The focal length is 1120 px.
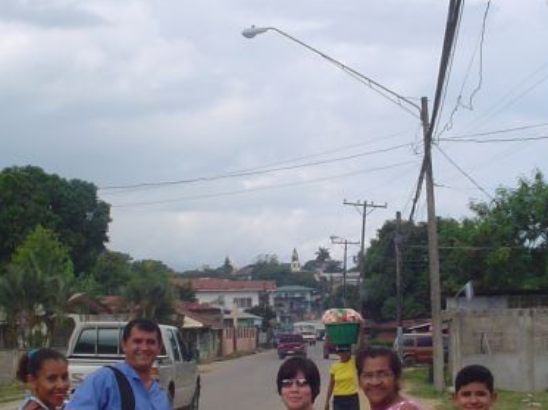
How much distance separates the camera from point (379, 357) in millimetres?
5194

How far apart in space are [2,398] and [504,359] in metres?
15.0

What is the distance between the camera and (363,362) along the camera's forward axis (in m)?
5.22

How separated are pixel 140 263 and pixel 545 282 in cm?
2833

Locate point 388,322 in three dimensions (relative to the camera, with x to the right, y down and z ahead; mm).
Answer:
(8087, 8292, 78787)

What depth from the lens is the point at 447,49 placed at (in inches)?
569

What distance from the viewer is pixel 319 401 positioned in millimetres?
29189

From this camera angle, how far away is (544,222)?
54.1m

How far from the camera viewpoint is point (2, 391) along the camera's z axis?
3747 cm

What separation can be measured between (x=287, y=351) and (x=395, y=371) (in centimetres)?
6462

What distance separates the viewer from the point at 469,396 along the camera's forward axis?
576 cm

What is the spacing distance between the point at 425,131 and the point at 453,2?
1735cm

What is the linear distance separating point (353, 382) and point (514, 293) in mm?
40251

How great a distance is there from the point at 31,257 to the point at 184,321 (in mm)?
28784

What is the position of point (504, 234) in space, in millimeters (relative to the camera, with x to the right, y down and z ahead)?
(11207, 1429, 54238)

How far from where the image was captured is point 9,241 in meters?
70.1

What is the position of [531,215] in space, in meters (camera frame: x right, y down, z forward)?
(12.48, 0.50, 54.20)

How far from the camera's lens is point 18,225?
7032 centimetres
